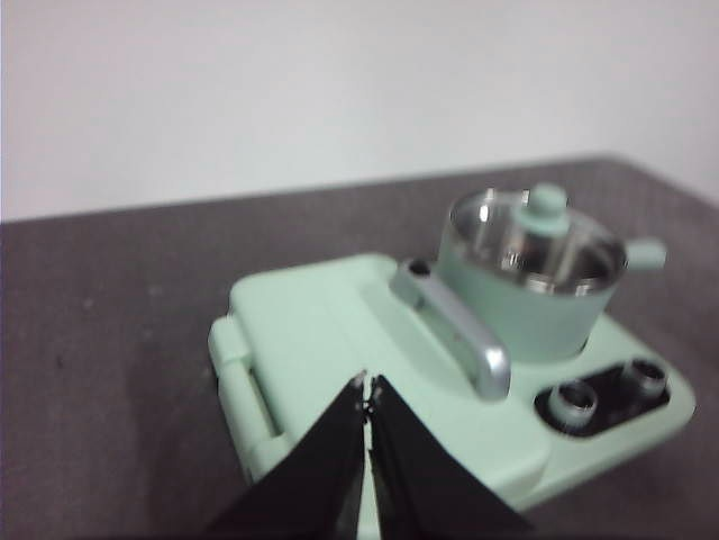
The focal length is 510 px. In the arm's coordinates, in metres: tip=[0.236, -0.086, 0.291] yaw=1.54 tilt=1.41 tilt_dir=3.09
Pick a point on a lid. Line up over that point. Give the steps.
Lid: at (525, 236)
Going straight down, the gripper lands: below the image
Gap right in the image ≈ 0.145 m
Gap up in the image ≈ 0.307 m
Image right, in the arm's axes = (cos(yaw), sin(yaw)) = (cos(1.54), sin(1.54)) = (0.031, 1.000)
Image up, in the arm's axes = (-sin(yaw), cos(yaw)) = (-1.000, 0.031)
Move = gap right × image right + gap up × image up = 0.145 × (0.031, 1.000) + 0.307 × (-1.000, 0.031) = (-0.303, 0.155) m
New position = tip + move = (0.236, -0.086) + (-0.303, 0.155) = (-0.067, 0.069) m
Distance to move = √((-0.303)² + 0.155²) = 0.340 m
Lined up to begin with (within 0.02 m)? 0.340 ≥ 0.02, so no
